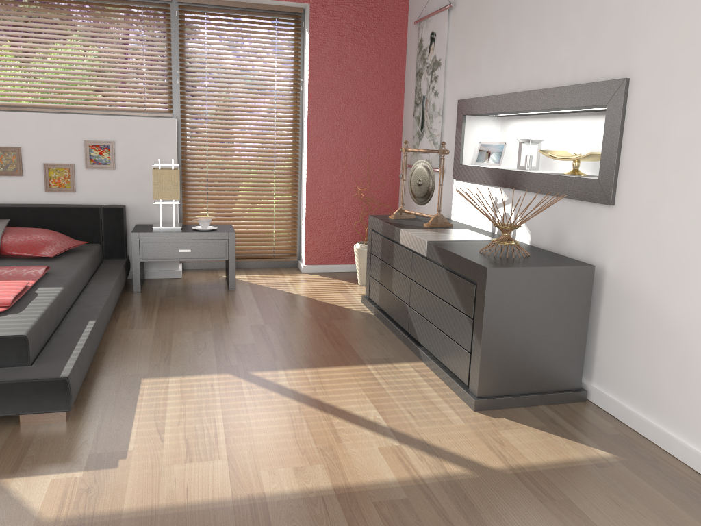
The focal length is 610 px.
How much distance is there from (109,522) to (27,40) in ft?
12.7

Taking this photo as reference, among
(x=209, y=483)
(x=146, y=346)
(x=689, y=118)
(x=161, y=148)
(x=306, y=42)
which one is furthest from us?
(x=306, y=42)

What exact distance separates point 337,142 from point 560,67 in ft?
7.56

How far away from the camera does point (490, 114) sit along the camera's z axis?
11.8 feet

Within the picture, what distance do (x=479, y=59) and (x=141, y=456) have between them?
114 inches

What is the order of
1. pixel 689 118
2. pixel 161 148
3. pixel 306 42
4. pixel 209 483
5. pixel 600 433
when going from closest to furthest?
1. pixel 209 483
2. pixel 689 118
3. pixel 600 433
4. pixel 161 148
5. pixel 306 42

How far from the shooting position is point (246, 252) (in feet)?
16.7

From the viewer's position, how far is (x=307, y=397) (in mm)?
2604

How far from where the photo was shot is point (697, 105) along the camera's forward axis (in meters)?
2.11

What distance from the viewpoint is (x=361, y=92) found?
487cm

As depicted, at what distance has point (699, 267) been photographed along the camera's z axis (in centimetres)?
211

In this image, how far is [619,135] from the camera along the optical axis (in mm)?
2468

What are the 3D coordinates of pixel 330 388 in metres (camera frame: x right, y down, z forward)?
(-0.09, 0.56, 2.71)

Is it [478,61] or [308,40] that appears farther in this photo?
[308,40]

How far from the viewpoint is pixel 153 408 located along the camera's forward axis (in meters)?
2.45

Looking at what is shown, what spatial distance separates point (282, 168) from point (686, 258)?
3437 millimetres

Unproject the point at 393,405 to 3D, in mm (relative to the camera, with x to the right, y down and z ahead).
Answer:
(183, 599, 2561)

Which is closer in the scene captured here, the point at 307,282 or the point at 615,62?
the point at 615,62

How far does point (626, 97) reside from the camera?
96.1 inches

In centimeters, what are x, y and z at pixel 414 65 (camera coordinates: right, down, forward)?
(50, -154, 473)

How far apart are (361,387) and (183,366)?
2.87 ft

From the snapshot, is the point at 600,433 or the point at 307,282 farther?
the point at 307,282

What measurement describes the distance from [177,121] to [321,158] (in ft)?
3.81
